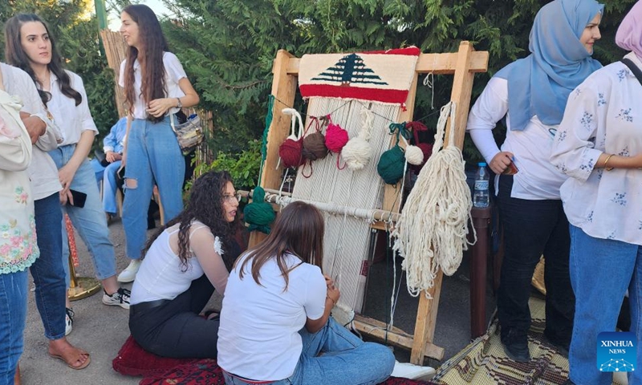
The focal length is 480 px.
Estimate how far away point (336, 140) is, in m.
2.457
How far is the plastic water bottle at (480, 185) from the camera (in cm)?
239.1
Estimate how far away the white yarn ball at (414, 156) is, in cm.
225.4
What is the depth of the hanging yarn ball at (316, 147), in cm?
252.3
